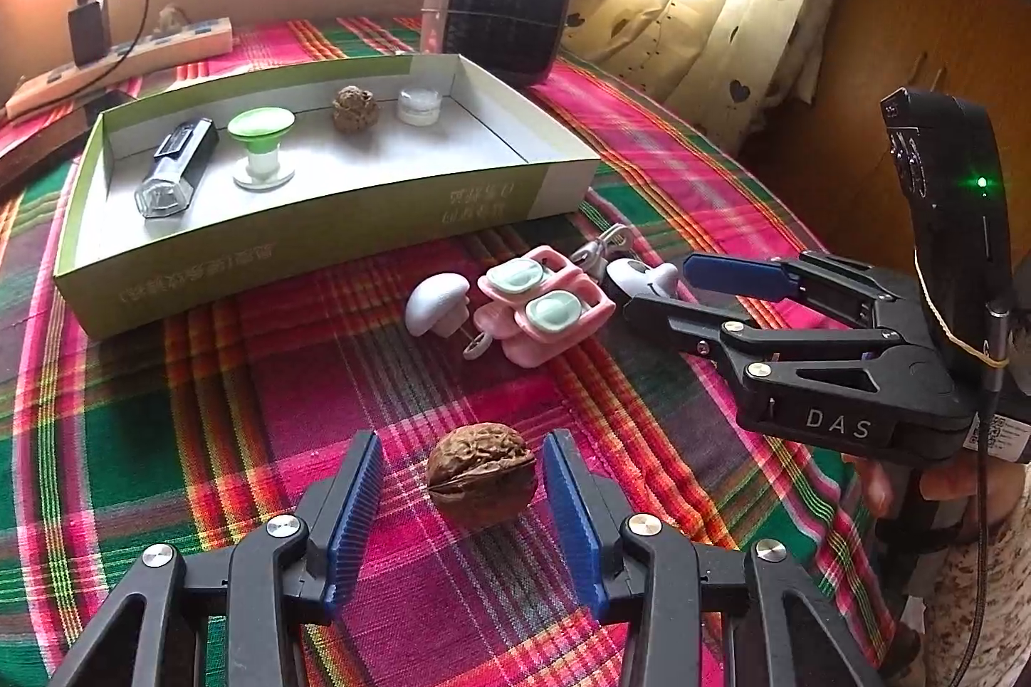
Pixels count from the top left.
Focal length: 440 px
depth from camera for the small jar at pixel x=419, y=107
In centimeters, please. approx. 24.2 centimeters
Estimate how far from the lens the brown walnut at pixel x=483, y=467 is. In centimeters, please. approx. 10.7 centimeters
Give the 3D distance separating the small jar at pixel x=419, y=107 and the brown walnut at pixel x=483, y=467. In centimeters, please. approx. 21.9 centimeters
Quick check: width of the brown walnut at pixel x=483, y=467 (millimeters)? approx. 30 millimeters
